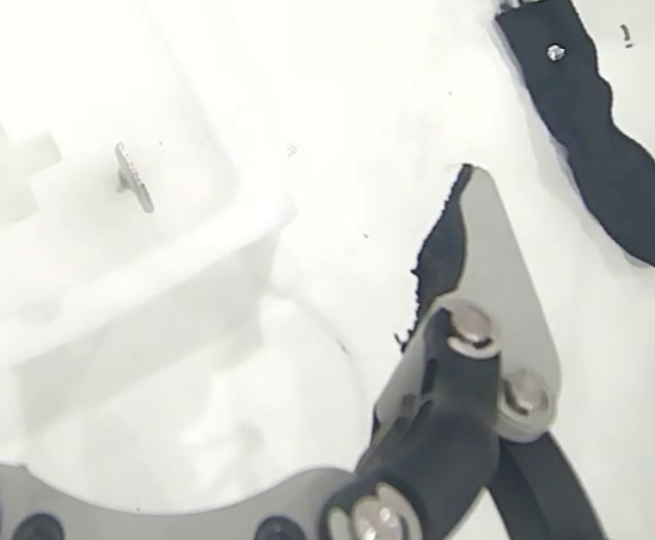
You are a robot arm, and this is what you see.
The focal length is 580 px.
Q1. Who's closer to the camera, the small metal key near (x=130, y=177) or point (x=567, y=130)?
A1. the small metal key near (x=130, y=177)

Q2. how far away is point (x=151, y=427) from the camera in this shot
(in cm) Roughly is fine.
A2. 24 centimeters

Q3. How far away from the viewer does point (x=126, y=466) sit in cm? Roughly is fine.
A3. 24 centimeters

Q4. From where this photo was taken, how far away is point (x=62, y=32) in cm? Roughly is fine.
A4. 20 centimeters

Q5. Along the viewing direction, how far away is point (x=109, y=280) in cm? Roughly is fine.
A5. 21 centimeters

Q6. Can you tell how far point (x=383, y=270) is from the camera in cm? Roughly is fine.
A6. 27 centimeters

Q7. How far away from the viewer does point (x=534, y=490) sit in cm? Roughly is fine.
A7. 9 centimeters

